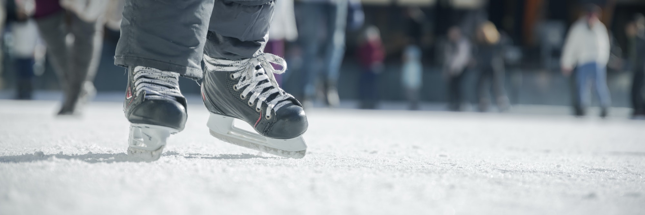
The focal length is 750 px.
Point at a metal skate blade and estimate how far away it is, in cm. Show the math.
Pixel: (255, 139)
Opposite edges: (206, 123), (304, 153)
Size in pixels = sqrt((304 - 206)^2 + (153 - 123)^2) = 102 px
Real size ≈ 19.7 cm
Distance from the camera = focal length * real size / size in pixels = 750 * 19.7 / 102 = 144.9 cm
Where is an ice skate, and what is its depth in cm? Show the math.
Pixel: (253, 106)
Opposite edges: (203, 58), (304, 154)
Size in pixels = sqrt((304 - 203)^2 + (154 - 58)^2) = 139 px
Real size ≈ 26.5 cm
Distance from the camera = focal length * real size / size in pixels = 750 * 26.5 / 139 = 143.0 cm
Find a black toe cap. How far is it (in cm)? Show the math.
Pixel: (159, 113)
Opposite edges: (129, 112), (186, 115)
Size in pixels = sqrt((186 - 129)^2 + (115 - 112)^2) = 57 px
Real size ≈ 9.6 cm
Distance from the camera = focal length * real size / size in pixels = 750 * 9.6 / 57 = 126.3 cm
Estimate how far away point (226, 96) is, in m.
1.453
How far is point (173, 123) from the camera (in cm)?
126.8
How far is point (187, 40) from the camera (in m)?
1.322
